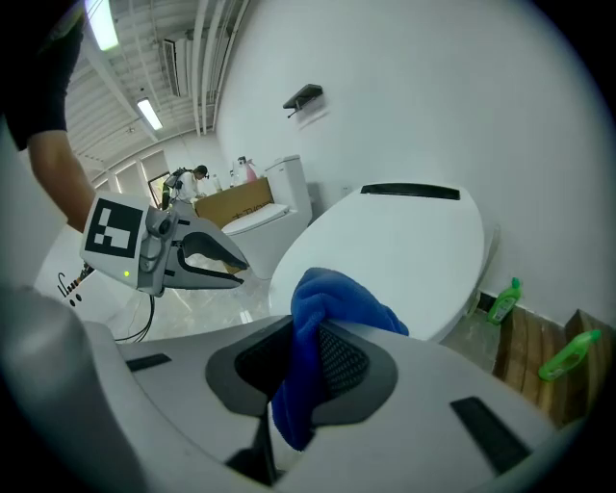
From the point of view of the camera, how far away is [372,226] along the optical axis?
30.0cm

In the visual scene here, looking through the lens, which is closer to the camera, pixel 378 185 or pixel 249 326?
pixel 249 326

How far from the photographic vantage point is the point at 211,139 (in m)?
3.14

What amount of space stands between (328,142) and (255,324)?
95.9 cm

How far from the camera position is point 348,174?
76.4 centimetres

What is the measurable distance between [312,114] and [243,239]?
0.89 m

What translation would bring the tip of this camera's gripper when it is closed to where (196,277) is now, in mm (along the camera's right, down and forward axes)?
(-127, -14, 44)

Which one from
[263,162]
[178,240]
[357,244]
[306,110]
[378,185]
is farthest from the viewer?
[263,162]

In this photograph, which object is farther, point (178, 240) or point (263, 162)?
point (263, 162)

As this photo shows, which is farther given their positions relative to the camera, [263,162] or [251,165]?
[263,162]

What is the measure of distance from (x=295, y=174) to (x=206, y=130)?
430.4 centimetres

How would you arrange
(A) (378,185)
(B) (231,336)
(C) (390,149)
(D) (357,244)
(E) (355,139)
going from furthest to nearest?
(E) (355,139) > (C) (390,149) > (A) (378,185) > (D) (357,244) > (B) (231,336)

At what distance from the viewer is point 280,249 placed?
3.163 ft

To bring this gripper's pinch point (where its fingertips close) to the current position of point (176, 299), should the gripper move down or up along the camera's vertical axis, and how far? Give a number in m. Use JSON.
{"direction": "down", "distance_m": 0.434}

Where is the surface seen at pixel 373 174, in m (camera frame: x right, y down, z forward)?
(0.332, -0.350, 0.641)

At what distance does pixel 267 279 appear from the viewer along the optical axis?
1.02m

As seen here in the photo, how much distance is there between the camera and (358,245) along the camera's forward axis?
0.27 meters

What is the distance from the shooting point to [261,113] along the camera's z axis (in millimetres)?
1127

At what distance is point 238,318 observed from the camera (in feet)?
2.48

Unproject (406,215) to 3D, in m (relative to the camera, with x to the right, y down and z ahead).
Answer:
(0.226, -0.068, 0.288)

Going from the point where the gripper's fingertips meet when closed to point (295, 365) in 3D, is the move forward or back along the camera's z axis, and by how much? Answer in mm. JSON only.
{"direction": "back", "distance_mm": 19}

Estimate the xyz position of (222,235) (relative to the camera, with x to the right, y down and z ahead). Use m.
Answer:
(-0.120, -0.014, 0.191)

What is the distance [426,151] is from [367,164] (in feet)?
0.96

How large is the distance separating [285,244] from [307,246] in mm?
651

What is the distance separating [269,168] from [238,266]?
37.87 inches

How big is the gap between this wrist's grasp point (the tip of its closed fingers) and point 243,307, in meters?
0.88

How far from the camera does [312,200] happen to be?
1.15 m
